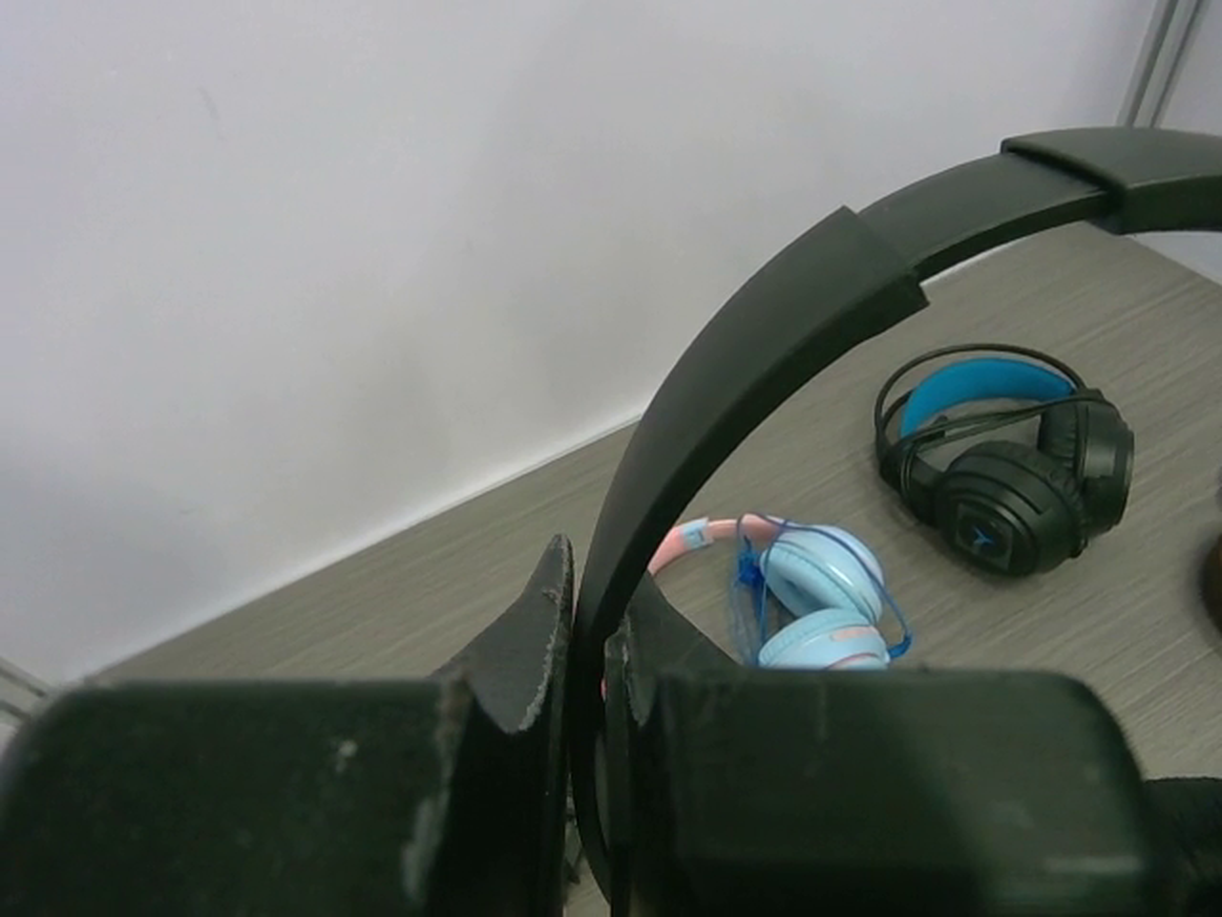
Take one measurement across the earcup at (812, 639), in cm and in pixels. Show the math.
True span ≈ 7.3 cm
Opposite edges: (772, 639), (883, 639)
Apparent span = 883 - 772 = 111 px
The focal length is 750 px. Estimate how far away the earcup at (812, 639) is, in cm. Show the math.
Distance = focal length · true span / apparent span = 750 · 7.3 / 111 = 49.3 cm
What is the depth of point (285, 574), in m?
0.68
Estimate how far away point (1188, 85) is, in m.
0.72
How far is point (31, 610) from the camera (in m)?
0.60
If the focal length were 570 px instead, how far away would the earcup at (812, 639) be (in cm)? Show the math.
Distance = focal length · true span / apparent span = 570 · 7.3 / 111 = 37.5 cm
